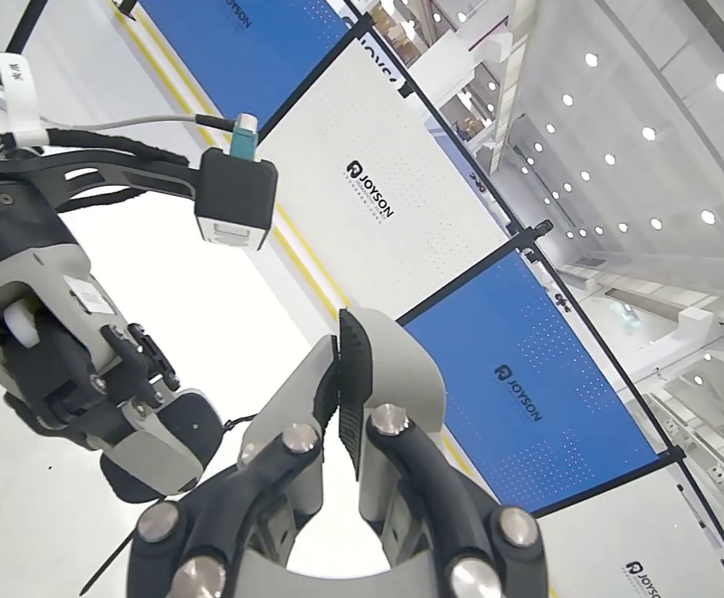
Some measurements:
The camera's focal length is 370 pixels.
1. What distance is the surface at 487,364 from the camera at? Answer in a sentence.
Its depth is about 1.8 m.
2. Distance between the surface at 687,215 and the surface at 673,413 please
Answer in a sentence.
I'd say 2.5 m.
3. Between the surface at 686,403 and the surface at 317,280, which is at greater depth? Tell me briefly.
Farther: the surface at 686,403
4. The surface at 687,215 nearer to the lens than the surface at 468,259? Answer yes or no.
no
5. Is it the surface at 561,426 or the surface at 673,413 that's farther from the camera? Answer in a sentence.
The surface at 673,413 is deeper.
